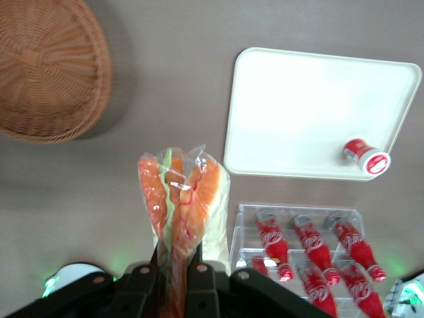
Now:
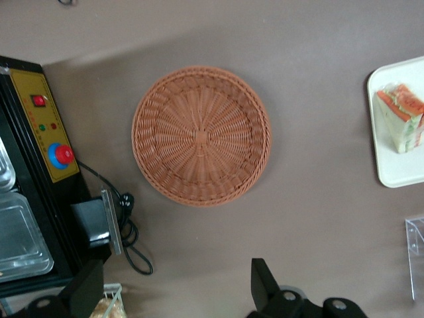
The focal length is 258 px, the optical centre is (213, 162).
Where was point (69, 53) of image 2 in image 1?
out of view
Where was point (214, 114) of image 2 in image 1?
[51, 34]
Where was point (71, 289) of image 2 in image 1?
on the gripper
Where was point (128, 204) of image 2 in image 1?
out of view
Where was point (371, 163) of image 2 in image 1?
[221, 145]
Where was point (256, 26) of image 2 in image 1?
out of view
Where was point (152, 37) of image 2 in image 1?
out of view
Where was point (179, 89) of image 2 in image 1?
out of view
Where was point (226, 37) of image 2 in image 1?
out of view
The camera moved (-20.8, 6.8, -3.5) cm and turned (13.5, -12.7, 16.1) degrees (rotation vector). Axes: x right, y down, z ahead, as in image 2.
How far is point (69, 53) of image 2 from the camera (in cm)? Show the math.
Match in image 1: out of view, so can't triangulate
Depth by eye ≈ 56.4 cm
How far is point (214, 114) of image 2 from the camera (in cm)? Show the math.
Match in image 1: (51, 34)
Lens distortion: small
Without the rotation = (51, 34) rotated by (-13.5, 12.7, -16.1) degrees = (113, 145)
Shift in x = 113 − 214 = -101 px
Pixels from centre = 113 − 213 = -100 px
Depth = (focal length × move right − pixels from centre × move ahead) ÷ shift = (258 × (-20.8) − (-100) × (-3.5)) ÷ (-101) = (-5366.4 − 350) ÷ (-101) = -5716.4 ÷ (-101) = 56.6 cm
